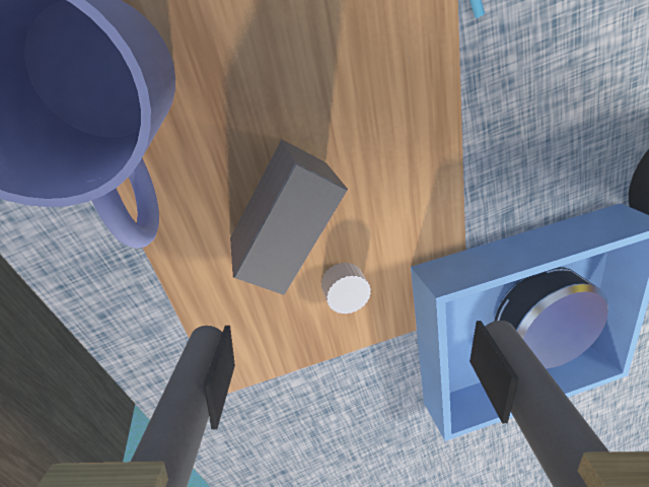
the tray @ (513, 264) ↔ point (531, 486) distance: 396 millimeters
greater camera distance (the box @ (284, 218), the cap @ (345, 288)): the cap
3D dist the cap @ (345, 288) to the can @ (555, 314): 167 millimeters
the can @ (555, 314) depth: 308 millimeters
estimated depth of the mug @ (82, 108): 202 millimeters
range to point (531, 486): 512 millimeters
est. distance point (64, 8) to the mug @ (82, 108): 43 millimeters
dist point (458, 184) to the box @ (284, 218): 138 millimeters
